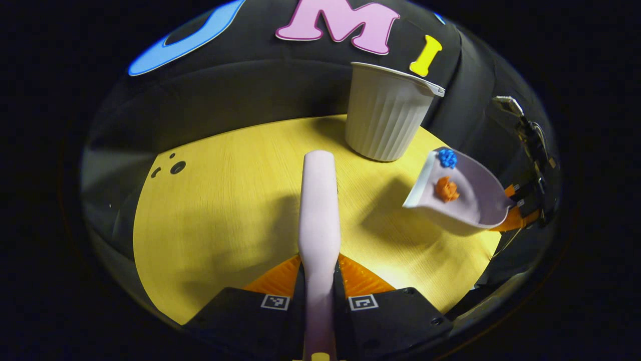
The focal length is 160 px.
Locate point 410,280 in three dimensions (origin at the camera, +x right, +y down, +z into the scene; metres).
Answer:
(0.130, 0.157, 0.164)

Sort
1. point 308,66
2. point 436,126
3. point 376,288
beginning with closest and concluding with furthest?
point 376,288
point 308,66
point 436,126

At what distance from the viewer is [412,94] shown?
0.630ft

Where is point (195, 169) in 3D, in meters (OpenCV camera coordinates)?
(-0.258, -0.034, 0.256)

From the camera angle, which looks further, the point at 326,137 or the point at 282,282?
the point at 326,137

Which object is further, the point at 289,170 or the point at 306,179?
the point at 289,170

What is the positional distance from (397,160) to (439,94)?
0.200 meters

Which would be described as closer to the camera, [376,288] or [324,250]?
[376,288]

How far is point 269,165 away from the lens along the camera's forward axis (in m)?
0.283

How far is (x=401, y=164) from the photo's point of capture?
329 mm

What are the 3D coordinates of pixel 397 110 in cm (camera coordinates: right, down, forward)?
(13.3, -14.2, 22.6)

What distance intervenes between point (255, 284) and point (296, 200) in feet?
0.550

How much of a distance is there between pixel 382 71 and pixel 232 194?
0.333 m

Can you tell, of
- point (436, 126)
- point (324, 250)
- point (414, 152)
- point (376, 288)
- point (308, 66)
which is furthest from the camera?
point (436, 126)

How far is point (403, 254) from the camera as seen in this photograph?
0.631 feet

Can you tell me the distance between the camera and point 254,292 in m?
0.065

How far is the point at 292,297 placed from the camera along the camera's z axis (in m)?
0.070

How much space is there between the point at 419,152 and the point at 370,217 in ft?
0.967

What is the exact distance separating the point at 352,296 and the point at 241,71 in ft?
1.328

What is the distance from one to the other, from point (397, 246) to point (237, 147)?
370mm

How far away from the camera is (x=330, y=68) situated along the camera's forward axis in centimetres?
29.4

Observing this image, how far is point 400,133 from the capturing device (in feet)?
0.867

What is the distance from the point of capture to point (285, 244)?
0.192 m
